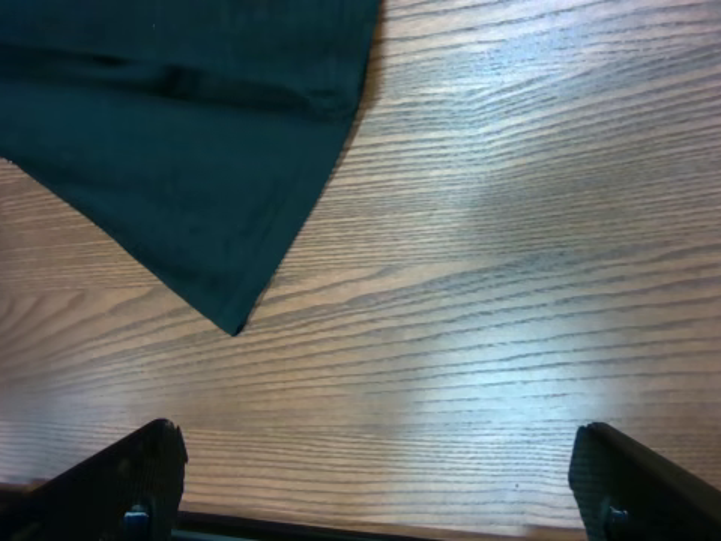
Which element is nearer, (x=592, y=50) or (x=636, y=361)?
(x=592, y=50)

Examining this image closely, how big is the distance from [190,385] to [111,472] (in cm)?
32.8

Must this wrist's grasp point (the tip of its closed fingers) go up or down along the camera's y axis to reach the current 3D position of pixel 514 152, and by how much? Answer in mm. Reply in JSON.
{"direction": "up", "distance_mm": 96}

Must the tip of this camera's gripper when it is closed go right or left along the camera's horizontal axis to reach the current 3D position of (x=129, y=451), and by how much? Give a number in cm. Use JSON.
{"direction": "left", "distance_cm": 4.0}

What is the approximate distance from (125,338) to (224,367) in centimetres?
9.1

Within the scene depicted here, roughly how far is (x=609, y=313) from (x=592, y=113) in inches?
4.16

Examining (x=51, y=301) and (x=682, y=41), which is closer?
(x=682, y=41)

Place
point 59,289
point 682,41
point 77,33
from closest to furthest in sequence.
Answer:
1. point 682,41
2. point 77,33
3. point 59,289

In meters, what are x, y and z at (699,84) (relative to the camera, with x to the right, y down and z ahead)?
(0.155, -0.085, 0.215)

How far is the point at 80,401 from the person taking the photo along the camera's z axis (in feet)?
1.417

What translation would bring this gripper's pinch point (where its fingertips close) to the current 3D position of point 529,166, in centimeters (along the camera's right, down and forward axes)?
(8.5, -8.9, 15.5)

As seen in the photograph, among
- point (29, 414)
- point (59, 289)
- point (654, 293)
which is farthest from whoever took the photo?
point (29, 414)

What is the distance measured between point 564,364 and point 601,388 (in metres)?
0.025

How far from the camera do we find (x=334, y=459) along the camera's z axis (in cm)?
35.5

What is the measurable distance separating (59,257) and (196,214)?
0.140 meters

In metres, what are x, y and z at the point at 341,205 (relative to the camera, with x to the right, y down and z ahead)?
(-0.011, -0.039, 0.292)

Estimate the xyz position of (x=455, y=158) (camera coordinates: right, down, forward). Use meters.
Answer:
(0.052, -0.060, 0.262)

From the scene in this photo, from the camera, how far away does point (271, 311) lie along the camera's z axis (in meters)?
0.333

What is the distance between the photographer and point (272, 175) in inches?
11.77

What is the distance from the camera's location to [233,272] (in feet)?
1.088

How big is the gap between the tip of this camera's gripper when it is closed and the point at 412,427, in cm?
24.2

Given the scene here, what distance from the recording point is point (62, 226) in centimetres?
37.4

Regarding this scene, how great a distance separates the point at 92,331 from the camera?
0.399 m

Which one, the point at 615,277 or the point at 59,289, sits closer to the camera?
the point at 615,277

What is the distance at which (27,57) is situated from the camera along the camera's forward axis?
33.6 cm

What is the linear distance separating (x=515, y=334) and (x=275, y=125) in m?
0.186

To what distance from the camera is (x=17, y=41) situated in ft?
1.100
